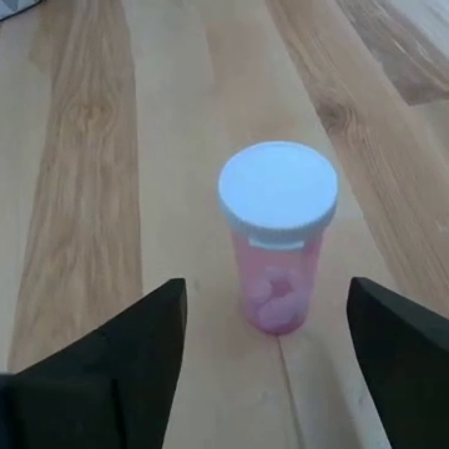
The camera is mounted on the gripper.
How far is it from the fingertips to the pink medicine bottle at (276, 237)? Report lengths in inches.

The gap is 1.1 inches.

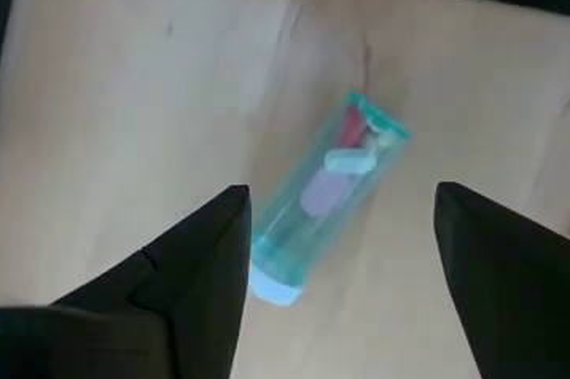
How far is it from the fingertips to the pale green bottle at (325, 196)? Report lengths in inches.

The gap is 2.1 inches.

